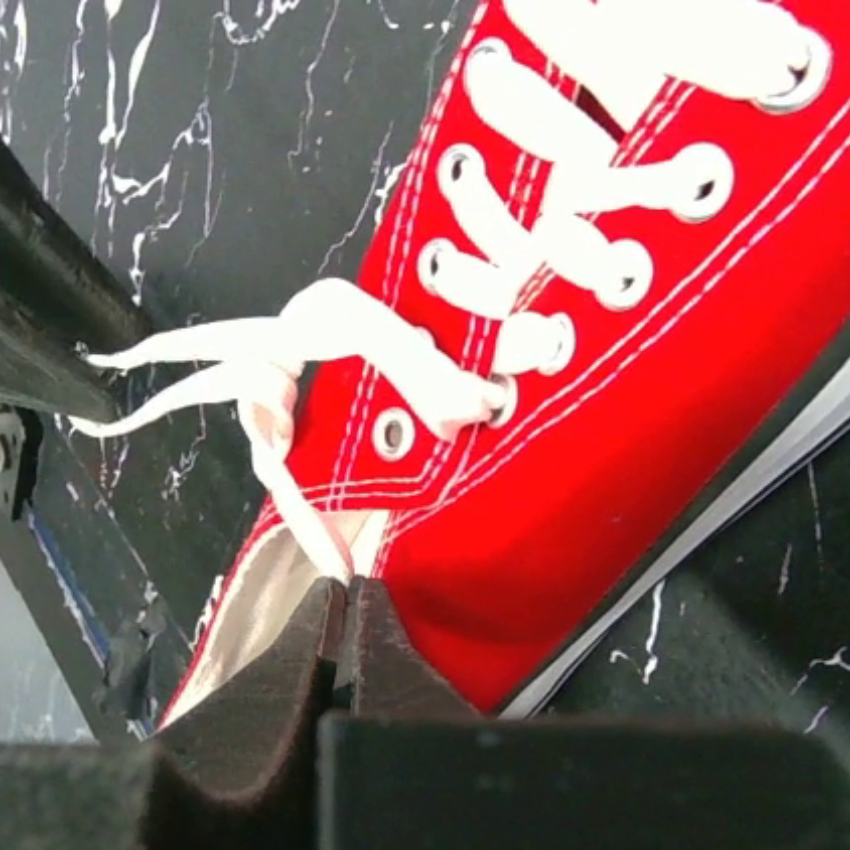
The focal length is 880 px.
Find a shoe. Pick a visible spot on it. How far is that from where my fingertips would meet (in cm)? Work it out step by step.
Where the fingertips would meet: pixel (346, 596), depth ≈ 14.9 cm
Shoe: pixel (732, 186), depth ≈ 11.3 cm
Ahead = object depth - fingertip depth = 11.3 - 14.9 = -3.6 cm
Right of the fingertips ≈ 5.2 cm
Down from the fingertips ≈ -5.7 cm
Total distance = sqrt(ahead^2 + right^2 + down^2) = sqrt((-3.6)^2 + 5.2^2 + (-5.7)^2) = 8.5 cm
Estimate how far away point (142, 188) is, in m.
0.310
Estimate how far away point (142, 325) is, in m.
0.204
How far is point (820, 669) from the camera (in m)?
0.159
